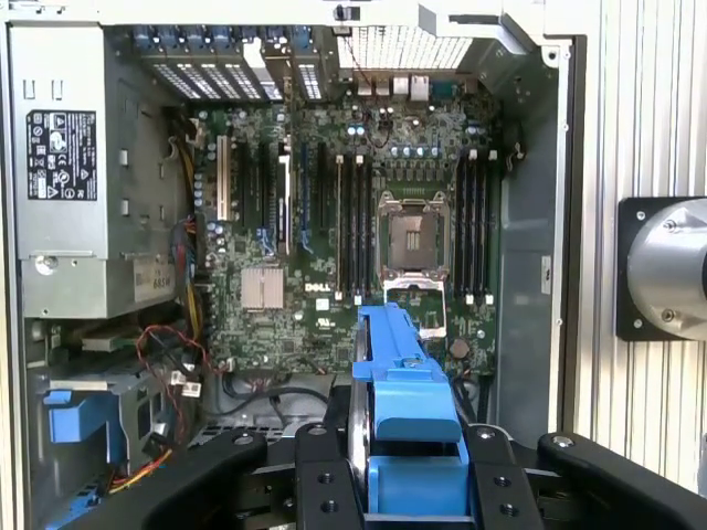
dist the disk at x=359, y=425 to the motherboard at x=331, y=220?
36.1cm.

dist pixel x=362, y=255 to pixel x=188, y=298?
17.7cm.

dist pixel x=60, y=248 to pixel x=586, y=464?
35.0cm.

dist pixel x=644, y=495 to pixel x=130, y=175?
37.3cm.

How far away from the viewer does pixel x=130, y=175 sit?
34.5cm.

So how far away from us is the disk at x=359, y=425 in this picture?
10.7cm.

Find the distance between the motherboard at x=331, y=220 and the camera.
45.5cm.

